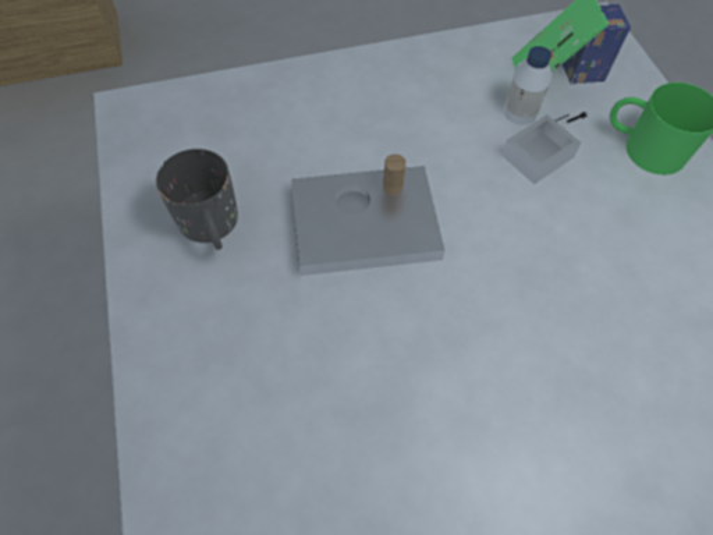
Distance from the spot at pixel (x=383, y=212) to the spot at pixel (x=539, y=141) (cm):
26.3
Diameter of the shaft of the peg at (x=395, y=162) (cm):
2.7
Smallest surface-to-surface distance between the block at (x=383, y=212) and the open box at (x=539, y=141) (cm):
11.9
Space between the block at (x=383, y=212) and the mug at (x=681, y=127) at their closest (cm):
27.1
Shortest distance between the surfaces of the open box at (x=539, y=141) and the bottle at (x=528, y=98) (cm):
1.8
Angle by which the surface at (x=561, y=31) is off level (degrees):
53
